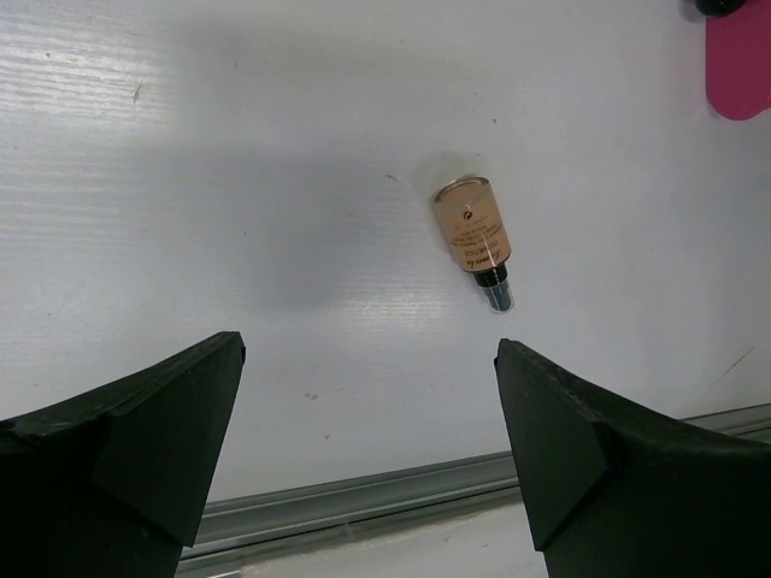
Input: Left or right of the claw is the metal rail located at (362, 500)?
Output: left
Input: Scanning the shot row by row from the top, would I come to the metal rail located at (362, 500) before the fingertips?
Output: no
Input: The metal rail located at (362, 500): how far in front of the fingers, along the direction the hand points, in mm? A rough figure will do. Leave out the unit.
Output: 36
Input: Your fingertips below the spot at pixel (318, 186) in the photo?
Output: yes
